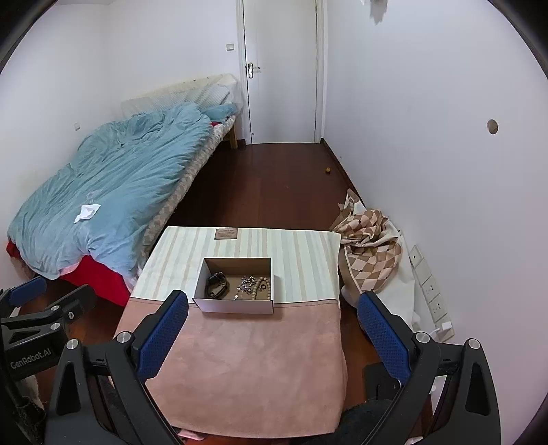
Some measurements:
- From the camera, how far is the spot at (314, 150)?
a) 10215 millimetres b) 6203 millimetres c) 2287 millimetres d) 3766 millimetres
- c) 2287 millimetres
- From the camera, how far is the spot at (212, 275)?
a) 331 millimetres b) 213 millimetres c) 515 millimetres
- c) 515 millimetres
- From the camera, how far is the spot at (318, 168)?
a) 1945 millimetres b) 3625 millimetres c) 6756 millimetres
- a) 1945 millimetres
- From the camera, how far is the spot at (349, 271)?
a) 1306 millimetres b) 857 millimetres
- b) 857 millimetres
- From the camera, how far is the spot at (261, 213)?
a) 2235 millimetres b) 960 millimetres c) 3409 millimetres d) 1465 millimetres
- d) 1465 millimetres
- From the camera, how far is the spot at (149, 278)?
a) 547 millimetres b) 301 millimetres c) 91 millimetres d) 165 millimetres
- a) 547 millimetres
